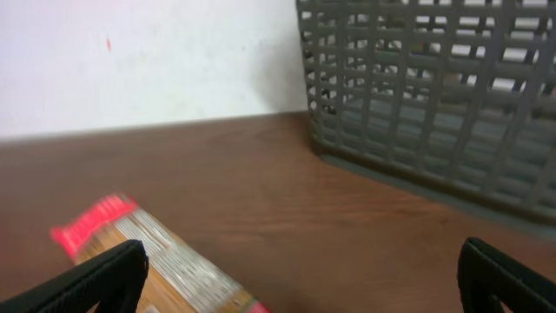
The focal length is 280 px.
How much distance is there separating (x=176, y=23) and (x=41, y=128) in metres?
0.357

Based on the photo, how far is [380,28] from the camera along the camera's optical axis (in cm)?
28.6

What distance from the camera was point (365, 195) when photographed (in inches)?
15.08

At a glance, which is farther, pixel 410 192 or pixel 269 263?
pixel 410 192

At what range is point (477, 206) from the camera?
0.335m

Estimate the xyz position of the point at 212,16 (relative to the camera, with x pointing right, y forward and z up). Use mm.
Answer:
(-123, 515, 258)

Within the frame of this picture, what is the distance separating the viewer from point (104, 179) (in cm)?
44.0

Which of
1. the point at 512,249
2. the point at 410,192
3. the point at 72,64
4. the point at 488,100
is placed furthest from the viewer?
the point at 72,64

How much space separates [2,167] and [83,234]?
0.334 meters

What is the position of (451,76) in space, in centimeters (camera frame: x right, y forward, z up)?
(16.4, 26.7, 7.7)

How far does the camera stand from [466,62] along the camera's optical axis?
254 mm

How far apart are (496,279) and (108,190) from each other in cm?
46.1

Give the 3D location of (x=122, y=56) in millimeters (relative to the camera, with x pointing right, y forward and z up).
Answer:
(-295, 526, 189)

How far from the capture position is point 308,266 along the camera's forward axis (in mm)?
290

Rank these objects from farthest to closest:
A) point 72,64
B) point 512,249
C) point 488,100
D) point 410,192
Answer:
point 72,64 > point 410,192 > point 512,249 > point 488,100

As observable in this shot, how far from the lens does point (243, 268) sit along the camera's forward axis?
29.2cm

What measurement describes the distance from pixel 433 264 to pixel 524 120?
16.0 cm

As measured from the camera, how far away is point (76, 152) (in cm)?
52.0

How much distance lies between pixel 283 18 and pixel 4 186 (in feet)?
1.787

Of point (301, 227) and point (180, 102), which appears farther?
point (180, 102)

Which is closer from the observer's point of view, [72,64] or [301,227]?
[301,227]

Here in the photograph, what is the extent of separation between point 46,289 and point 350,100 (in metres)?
0.347

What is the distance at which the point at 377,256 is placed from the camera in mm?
298
